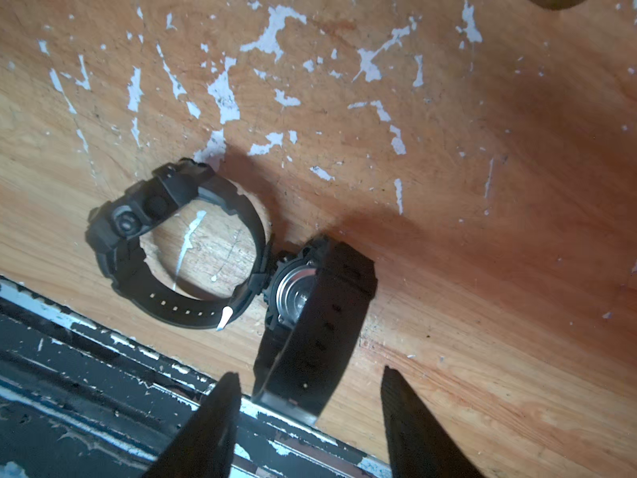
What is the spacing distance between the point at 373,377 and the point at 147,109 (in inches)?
7.79

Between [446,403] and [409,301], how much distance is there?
0.233ft

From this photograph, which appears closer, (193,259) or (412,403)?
(412,403)

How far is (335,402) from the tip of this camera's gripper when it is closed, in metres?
0.10

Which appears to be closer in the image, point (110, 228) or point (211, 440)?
point (211, 440)

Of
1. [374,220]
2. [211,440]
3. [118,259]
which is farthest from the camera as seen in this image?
[374,220]

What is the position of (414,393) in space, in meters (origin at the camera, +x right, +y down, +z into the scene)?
(0.029, 0.044, 0.083)

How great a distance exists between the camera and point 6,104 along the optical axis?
0.461ft

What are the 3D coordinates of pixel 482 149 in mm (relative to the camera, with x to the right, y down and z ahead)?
(91, -47, 150)

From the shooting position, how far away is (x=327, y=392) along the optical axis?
0.11m

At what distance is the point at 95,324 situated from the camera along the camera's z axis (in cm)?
16.7

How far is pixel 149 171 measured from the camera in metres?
0.15

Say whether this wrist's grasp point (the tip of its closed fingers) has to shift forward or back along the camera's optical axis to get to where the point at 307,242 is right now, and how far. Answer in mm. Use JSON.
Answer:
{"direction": "forward", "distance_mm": 61}

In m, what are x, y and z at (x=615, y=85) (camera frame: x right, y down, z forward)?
(0.160, -0.077, 0.146)

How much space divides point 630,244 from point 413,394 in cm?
17.8

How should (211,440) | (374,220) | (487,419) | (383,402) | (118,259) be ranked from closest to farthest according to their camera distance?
(211,440), (383,402), (118,259), (374,220), (487,419)

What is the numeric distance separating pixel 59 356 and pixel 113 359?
0.110 ft

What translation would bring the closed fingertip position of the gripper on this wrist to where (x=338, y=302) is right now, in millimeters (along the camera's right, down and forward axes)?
(10, -23, 20)

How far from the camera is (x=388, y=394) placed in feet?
0.31

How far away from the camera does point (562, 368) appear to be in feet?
0.57

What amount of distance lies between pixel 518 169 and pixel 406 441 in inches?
5.72

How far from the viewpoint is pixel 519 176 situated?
0.15m

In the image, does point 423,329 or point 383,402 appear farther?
point 423,329

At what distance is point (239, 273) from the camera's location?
15.9 cm

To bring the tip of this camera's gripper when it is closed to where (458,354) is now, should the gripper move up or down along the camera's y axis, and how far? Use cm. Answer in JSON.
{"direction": "down", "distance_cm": 1.9}

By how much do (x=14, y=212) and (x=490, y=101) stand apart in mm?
275

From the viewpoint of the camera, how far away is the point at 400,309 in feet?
0.54
